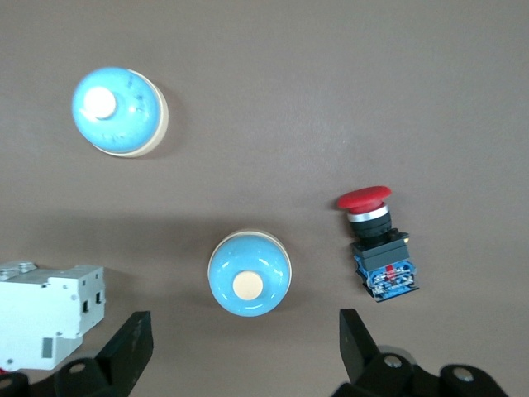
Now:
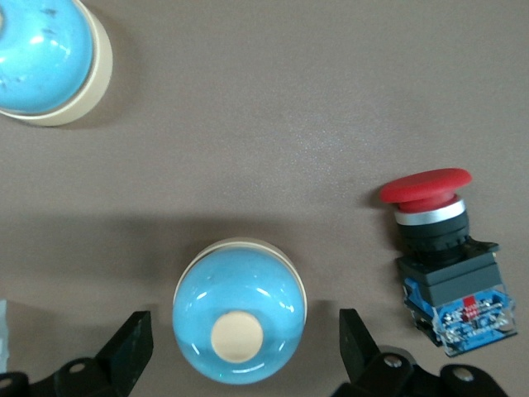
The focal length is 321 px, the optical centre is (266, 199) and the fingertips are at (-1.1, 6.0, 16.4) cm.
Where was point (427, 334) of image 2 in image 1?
[368, 291]
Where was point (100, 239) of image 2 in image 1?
[161, 229]
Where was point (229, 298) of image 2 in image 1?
[243, 264]
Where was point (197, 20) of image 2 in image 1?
[222, 89]
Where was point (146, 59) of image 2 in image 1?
[189, 114]
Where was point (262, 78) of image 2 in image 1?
[264, 125]
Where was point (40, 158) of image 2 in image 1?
[125, 178]
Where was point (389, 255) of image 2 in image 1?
[346, 241]
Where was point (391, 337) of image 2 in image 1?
[347, 294]
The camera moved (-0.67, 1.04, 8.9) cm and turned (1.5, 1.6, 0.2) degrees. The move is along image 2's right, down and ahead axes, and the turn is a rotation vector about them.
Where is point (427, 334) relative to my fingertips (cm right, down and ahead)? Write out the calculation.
In image 1: (368, 291)
Lens distortion: small
Corrected for the turn = (368, 291) rotated by (-1.5, -1.6, -0.2) degrees = (359, 299)
Disparity in x = 359 − 427 = -68 px
Pixels from centre = 359 − 266 = 93 px
Depth = (focal length × move right − pixels from centre × move ahead) / disparity = (321 × (-0.67) − 93 × 8.9) / (-68) = (-215.07 − 827.7) / (-68) = -1042.77 / (-68) = 15.3 cm
Right of the camera = (x − centre x) × depth / focal length = (427 − 266) × 15.3 / 321 = 7.7 cm
Down from the camera = (y − centre y) × depth / focal length = (334 − 199) × 15.3 / 321 = 6.4 cm
From the fingertips = (right, down, depth) − fingertips = (7.7, 6.4, 15.3) − (-1.1, 6.0, 16.4) = (8.8, 0.4, -1.1) cm
Would the fingertips close on that exact spot? no
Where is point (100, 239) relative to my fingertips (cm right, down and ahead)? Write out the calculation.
In image 1: (161, 229)
Lens distortion: small
Corrected for the turn = (161, 229) rotated by (-1.5, -1.6, -0.2) degrees = (151, 238)
Disparity in x = 151 − 100 = 51 px
Pixels from centre = 151 − 266 = -115 px
Depth = (focal length × move right − pixels from centre × move ahead) / disparity = (321 × (-0.67) − (-115) × 8.9) / 51 = (-215.07 − (-1023.5)) / 51 = 808.43 / 51 = 15.9 cm
Right of the camera = (x − centre x) × depth / focal length = (100 − 266) × 15.9 / 321 = -8.2 cm
Down from the camera = (y − centre y) × depth / focal length = (239 − 199) × 15.9 / 321 = 2.0 cm
From the fingertips = (right, down, depth) − fingertips = (-8.2, 2.0, 15.9) − (-1.1, 6.0, 16.4) = (-7.1, -4.0, -0.5) cm
Would the fingertips close on that exact spot? no
